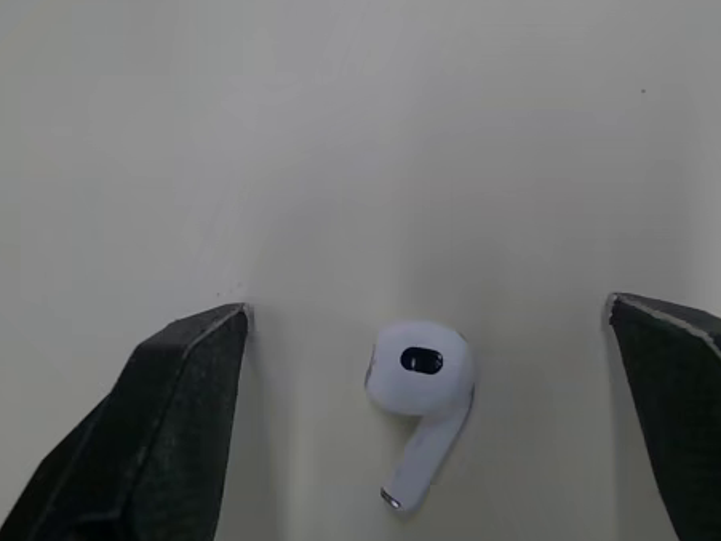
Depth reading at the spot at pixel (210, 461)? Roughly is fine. 82 millimetres
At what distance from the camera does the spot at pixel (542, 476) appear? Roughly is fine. 121 millimetres
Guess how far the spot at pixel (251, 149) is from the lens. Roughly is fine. 128 millimetres
